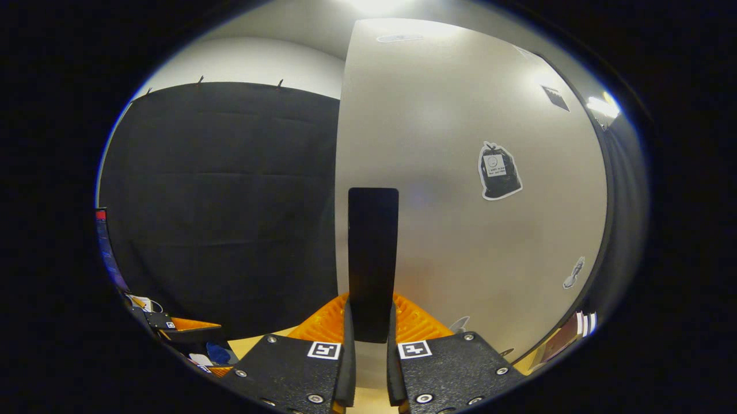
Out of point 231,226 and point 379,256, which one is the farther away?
Point 231,226.
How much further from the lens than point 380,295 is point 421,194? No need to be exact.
3 centimeters.
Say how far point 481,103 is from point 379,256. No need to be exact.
18 centimeters.
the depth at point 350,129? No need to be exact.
16 centimeters.
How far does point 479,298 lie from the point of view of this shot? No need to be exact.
13 centimeters.
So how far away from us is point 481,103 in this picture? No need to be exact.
12 centimeters.
